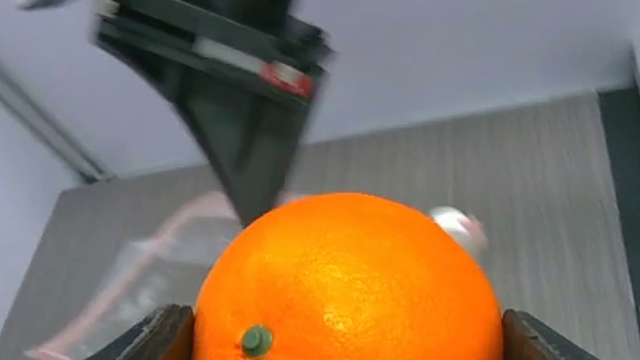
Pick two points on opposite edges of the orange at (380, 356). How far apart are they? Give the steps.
True span: about 6.5 cm
Edge pixels: (195, 356), (502, 356)
Span in the image = 502 - 195 = 307 px
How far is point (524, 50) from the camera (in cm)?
66.8
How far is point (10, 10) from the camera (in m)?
0.681
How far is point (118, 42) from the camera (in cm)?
27.1
